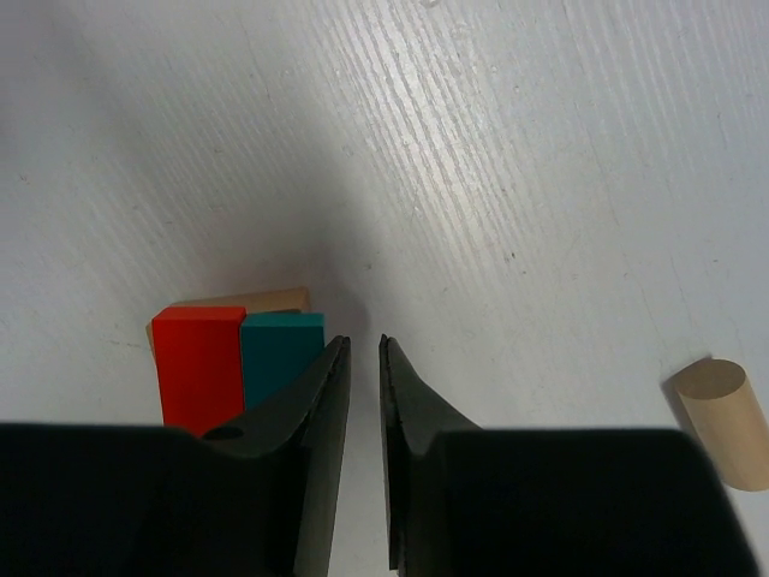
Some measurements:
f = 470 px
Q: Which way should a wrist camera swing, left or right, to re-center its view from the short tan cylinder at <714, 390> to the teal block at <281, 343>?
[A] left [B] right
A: A
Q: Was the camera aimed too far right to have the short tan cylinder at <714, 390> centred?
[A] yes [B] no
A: B
